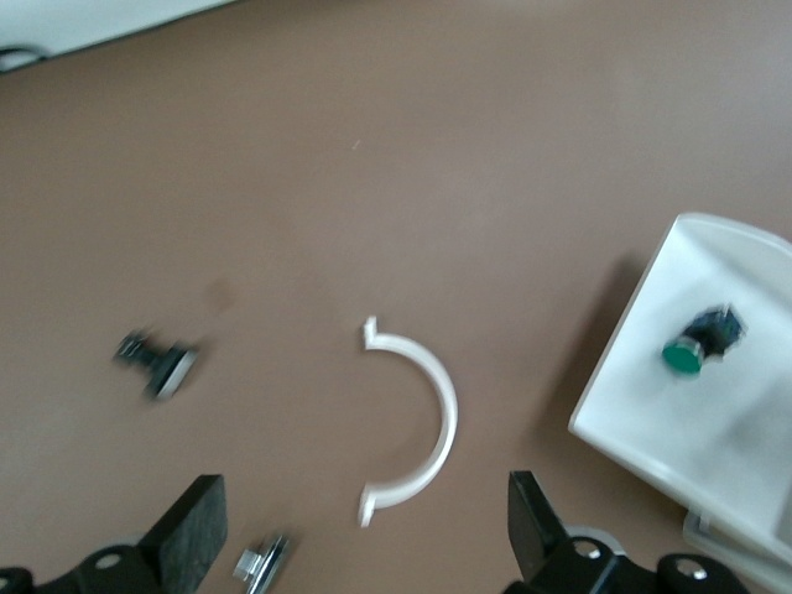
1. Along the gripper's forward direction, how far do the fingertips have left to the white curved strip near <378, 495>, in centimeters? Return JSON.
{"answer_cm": 29}
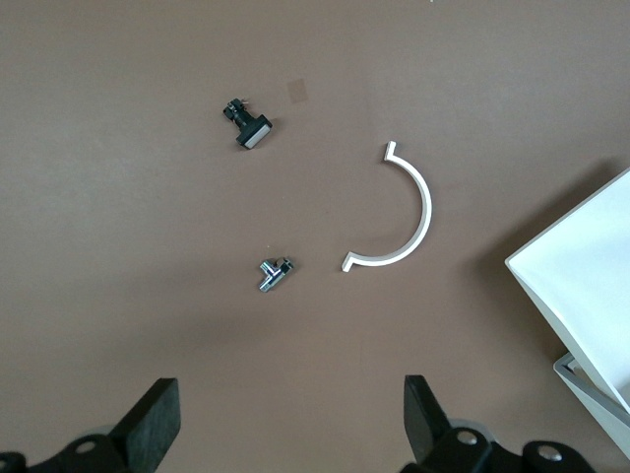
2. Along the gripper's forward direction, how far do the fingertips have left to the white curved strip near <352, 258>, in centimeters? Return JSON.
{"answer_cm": 39}
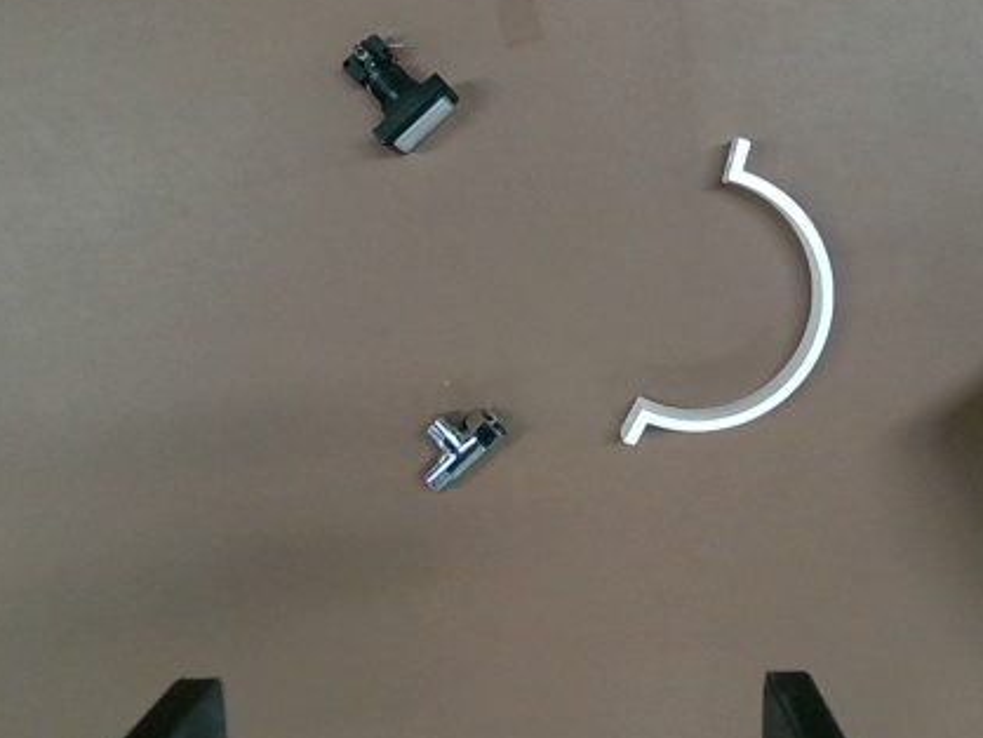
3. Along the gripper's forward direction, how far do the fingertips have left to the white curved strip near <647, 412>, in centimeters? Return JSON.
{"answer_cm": 39}
